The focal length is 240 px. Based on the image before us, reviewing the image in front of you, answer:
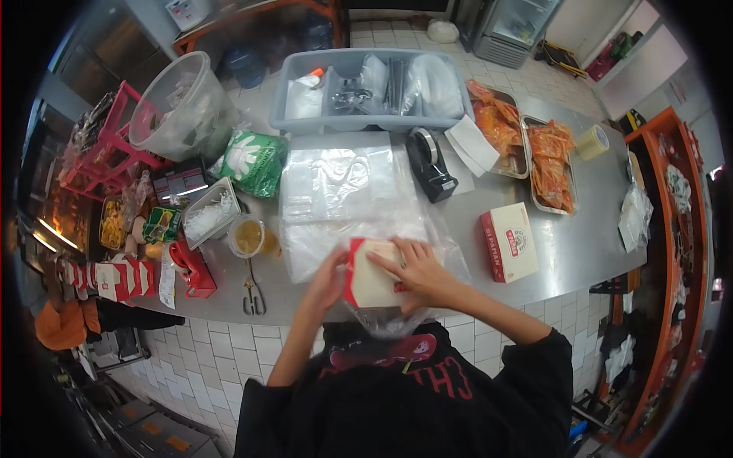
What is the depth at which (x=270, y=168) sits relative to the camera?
1.675ft

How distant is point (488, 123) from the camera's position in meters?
0.516

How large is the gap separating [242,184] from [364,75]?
1.387 ft

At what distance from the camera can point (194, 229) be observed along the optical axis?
45.2 cm

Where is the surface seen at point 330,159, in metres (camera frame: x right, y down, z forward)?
(-0.098, -0.153, 0.536)

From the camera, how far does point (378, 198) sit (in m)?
0.522

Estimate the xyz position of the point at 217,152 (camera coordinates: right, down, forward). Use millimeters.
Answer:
(-437, -201, 535)

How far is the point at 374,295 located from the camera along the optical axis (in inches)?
13.96

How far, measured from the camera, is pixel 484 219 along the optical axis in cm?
53.0

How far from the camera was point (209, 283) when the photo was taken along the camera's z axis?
1.643 feet

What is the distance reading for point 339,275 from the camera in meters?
0.398

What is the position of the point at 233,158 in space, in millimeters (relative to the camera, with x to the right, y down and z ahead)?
(-361, -170, 516)

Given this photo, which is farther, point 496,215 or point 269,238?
point 269,238

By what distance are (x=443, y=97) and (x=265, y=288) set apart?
0.662 metres

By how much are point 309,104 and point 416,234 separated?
44.5 centimetres

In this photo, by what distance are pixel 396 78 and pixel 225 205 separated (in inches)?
21.25

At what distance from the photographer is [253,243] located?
45.5 centimetres

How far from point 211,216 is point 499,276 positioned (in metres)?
0.693

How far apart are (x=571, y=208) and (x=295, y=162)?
2.531ft
